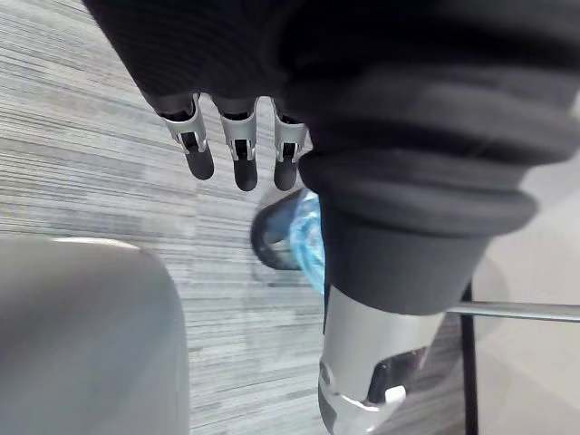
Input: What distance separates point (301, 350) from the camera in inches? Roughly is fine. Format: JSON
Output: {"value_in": 28}
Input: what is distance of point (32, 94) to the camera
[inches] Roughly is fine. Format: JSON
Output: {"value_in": 19}
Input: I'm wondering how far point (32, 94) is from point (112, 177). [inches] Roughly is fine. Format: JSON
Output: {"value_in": 7}
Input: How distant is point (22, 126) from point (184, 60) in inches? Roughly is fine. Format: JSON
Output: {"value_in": 24}
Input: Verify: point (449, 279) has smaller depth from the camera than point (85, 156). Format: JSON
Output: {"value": true}
